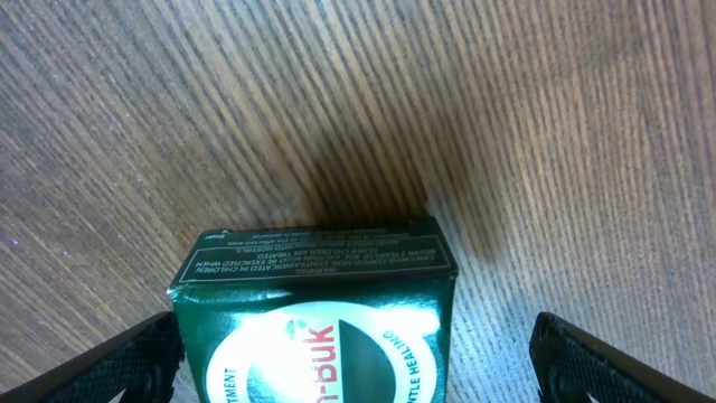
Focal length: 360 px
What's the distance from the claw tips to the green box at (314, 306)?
2.2 cm

